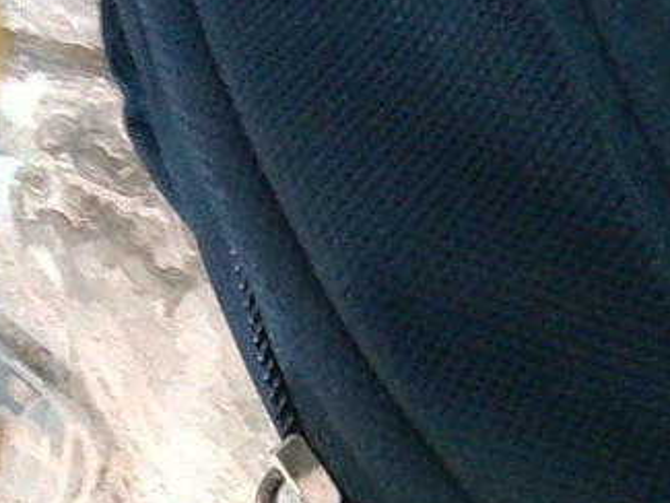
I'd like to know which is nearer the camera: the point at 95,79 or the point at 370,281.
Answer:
The point at 370,281
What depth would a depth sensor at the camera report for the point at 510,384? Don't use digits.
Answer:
Six centimetres
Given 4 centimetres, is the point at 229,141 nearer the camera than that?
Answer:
No
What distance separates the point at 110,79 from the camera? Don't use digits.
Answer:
Twenty-six centimetres
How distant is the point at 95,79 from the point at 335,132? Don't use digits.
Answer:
Twenty-one centimetres
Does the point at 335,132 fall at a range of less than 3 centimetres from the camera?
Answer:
No
